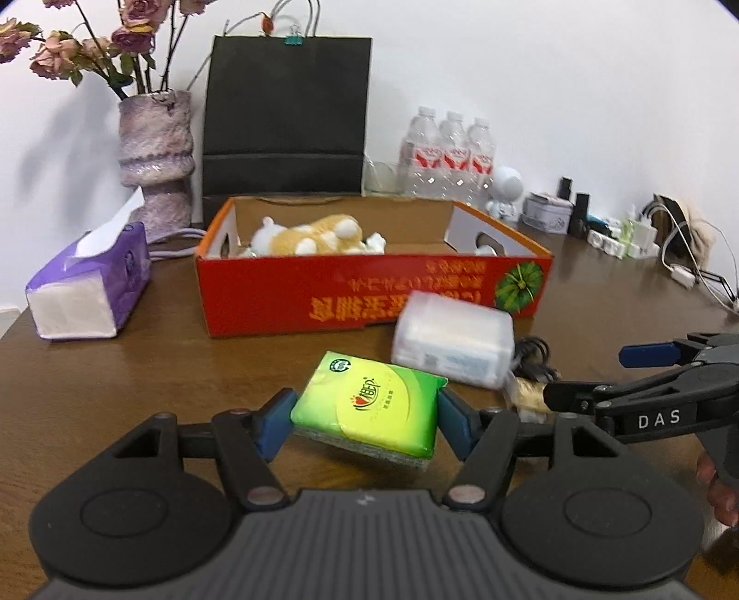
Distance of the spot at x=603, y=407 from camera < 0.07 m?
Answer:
No.
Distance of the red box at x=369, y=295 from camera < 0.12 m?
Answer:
No.
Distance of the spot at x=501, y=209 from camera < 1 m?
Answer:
Yes.
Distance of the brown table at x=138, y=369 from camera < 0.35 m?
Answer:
Yes.
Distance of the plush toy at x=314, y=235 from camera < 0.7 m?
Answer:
Yes.
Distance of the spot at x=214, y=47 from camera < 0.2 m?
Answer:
No.
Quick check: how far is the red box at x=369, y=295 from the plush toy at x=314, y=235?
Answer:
0.100 m.
